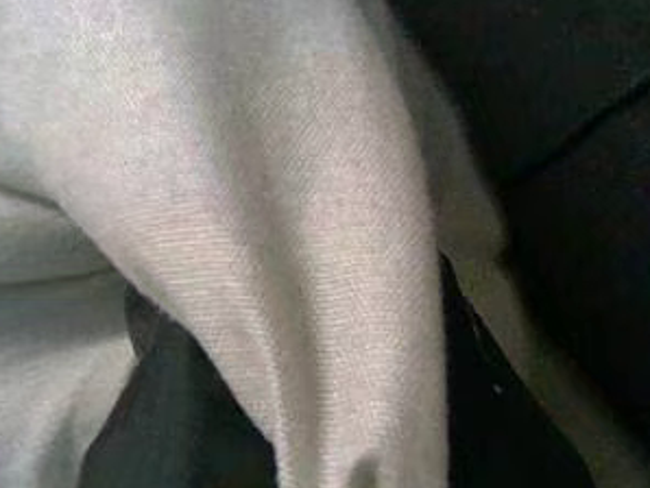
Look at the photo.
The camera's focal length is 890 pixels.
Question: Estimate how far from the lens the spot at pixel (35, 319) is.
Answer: 9.1 cm

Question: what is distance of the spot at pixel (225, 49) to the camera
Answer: 7.3 cm

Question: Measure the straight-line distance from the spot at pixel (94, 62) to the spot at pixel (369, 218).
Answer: 3.1 cm

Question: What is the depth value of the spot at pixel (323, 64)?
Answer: 7.2 cm

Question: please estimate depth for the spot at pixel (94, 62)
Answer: 7.9 cm

